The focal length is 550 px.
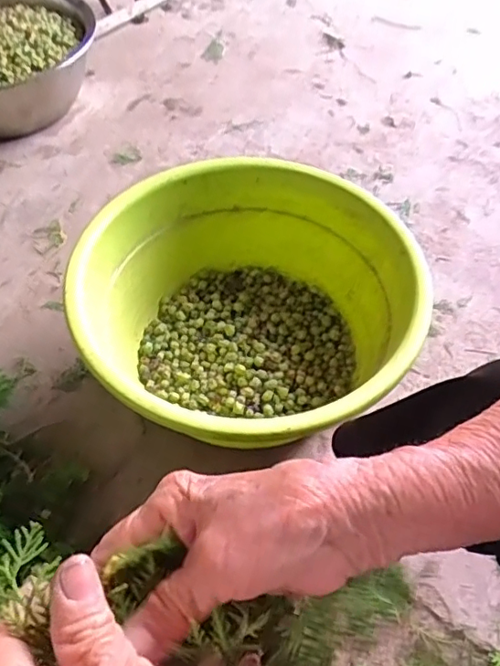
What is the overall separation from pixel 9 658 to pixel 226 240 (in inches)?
29.91

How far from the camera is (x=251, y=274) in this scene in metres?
0.92

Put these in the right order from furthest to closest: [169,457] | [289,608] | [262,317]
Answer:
[262,317]
[169,457]
[289,608]

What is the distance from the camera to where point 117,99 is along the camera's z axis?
1.21 m

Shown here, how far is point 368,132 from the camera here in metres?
1.19

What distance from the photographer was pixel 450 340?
2.876 ft

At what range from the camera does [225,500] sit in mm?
224

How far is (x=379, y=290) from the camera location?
789 millimetres

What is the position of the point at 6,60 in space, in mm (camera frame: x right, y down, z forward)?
(-465, -520, 1082)

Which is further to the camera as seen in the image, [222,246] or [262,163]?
[222,246]

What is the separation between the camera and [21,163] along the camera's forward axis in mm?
1116

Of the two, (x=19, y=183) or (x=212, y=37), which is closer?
(x=19, y=183)

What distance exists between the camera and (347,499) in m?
0.22

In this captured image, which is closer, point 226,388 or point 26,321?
point 226,388

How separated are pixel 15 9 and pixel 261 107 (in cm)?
55.4

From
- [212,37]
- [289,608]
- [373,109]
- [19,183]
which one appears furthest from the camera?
[212,37]

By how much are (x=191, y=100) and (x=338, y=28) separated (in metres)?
0.47

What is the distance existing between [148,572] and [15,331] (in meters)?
0.74

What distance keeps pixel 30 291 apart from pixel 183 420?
48.3 cm

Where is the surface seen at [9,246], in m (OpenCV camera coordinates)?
(-0.424, -0.153, 0.982)

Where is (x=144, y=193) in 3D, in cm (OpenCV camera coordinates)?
(-14.6, -19.4, 77.8)

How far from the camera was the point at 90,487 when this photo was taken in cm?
72.0

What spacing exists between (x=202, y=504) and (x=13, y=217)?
36.81 inches
